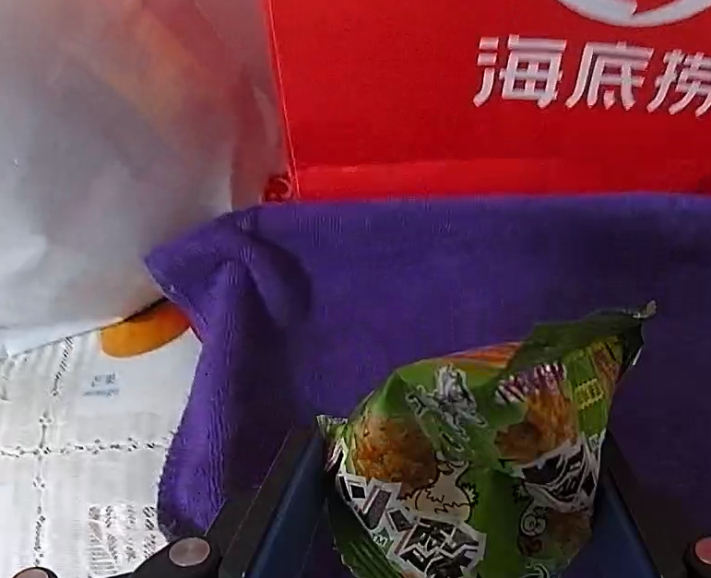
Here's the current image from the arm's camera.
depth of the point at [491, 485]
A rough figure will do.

Depth: 0.09 meters.

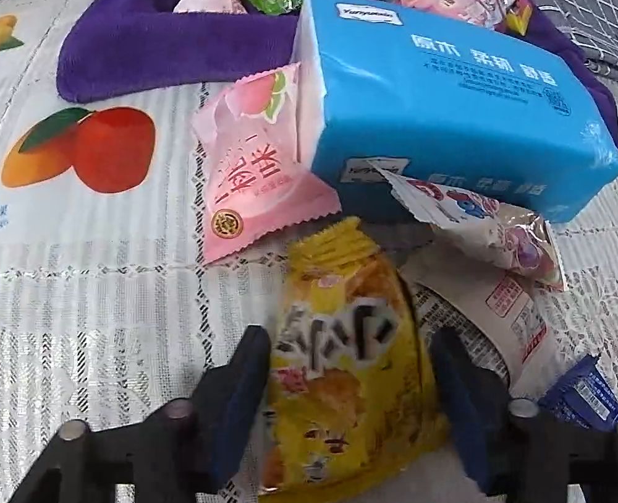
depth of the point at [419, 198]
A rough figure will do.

Depth: 0.11 meters.

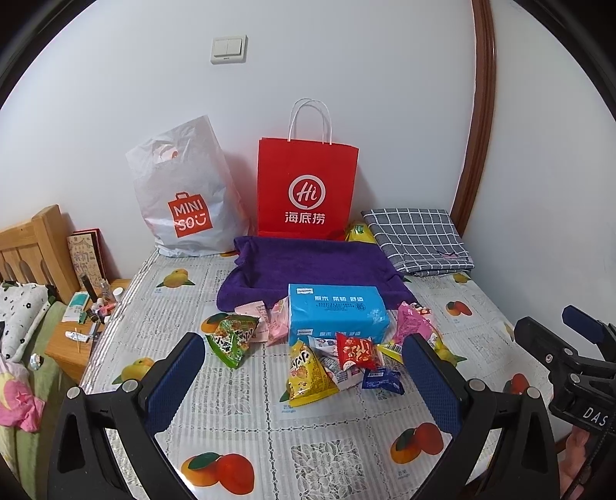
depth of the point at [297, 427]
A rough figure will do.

Depth: 0.24 meters.

